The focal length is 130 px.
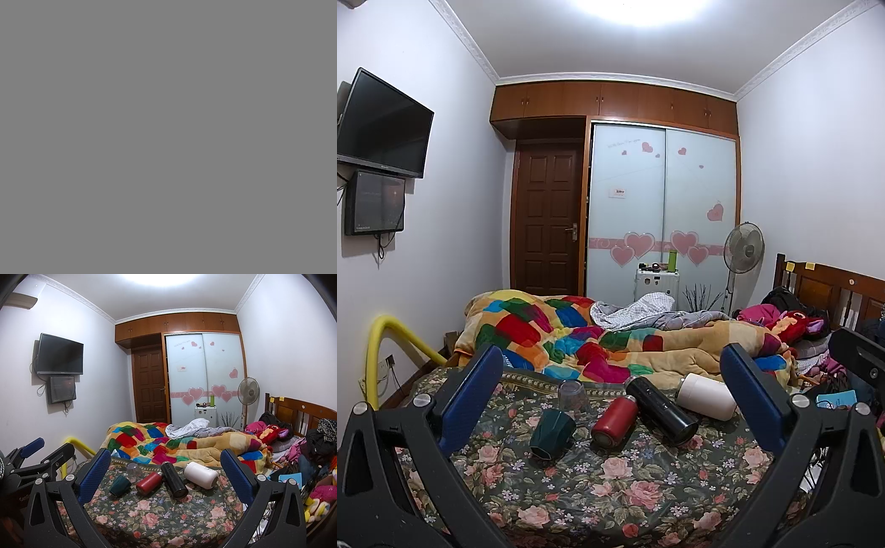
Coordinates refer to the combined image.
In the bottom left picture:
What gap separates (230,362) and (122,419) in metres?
2.464

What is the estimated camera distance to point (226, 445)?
78.7 cm

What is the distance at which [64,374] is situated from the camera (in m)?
1.103

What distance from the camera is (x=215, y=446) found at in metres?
0.844

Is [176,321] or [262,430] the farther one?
[176,321]

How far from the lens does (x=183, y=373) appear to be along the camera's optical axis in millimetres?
2264

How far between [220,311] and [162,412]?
8.576 feet

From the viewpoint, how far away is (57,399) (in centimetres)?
102.2

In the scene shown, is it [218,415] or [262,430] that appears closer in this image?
[262,430]

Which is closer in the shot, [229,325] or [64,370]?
[64,370]

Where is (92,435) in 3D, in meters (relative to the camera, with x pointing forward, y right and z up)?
(1.688, -1.060, -0.325)

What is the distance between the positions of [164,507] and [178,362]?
2.263 metres

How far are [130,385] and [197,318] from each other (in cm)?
215.0

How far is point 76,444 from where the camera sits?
4.368ft

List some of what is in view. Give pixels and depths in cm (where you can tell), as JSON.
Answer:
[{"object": "clear glass", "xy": [134, 470]}, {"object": "fan", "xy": [248, 393], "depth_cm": 161.7}, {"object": "floral cloth", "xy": [160, 512], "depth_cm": 36.4}, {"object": "black bottle", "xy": [174, 479], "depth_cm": 46.0}, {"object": "dark green cup", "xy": [120, 485], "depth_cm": 44.5}, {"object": "white cup", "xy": [200, 475], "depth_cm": 45.3}]

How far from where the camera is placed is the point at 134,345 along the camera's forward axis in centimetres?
265.4

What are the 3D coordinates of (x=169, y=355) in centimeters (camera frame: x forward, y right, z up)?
(224.1, 8.9, 107.2)

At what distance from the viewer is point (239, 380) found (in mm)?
2073
